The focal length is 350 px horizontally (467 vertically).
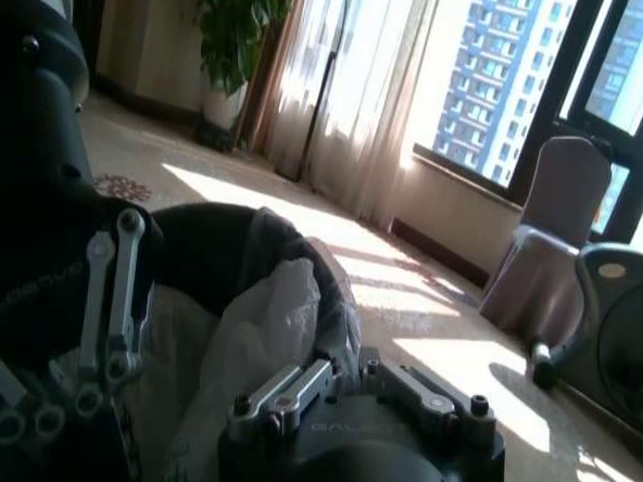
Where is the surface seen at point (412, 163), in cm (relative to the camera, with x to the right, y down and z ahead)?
(68.5, -43.9, 266.5)

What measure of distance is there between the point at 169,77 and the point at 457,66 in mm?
2182

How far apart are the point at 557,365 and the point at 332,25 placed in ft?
7.838

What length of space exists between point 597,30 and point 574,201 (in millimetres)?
845

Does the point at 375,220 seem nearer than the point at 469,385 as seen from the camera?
No

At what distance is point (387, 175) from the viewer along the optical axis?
8.714ft

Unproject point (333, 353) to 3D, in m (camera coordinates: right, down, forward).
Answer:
(0.007, 0.046, 0.194)

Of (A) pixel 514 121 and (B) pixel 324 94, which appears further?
(B) pixel 324 94

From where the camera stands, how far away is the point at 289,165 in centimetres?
313.0

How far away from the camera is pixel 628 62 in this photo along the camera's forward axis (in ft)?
6.827

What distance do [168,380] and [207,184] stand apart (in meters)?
1.775

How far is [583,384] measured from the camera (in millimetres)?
1477

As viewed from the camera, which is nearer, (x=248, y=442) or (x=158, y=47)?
(x=248, y=442)

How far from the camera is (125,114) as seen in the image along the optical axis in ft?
7.959

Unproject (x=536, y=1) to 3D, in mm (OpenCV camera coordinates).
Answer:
(1450, -1214, 2342)

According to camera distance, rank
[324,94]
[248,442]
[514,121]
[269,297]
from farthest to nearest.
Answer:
[324,94], [514,121], [269,297], [248,442]

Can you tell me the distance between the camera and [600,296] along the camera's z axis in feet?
4.693

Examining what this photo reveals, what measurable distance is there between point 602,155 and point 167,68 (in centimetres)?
297.6

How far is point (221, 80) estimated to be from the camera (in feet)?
7.911

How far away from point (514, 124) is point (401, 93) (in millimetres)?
805

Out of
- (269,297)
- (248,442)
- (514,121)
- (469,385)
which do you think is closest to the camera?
(248,442)

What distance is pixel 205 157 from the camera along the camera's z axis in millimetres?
2326

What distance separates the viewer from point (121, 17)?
2.580m
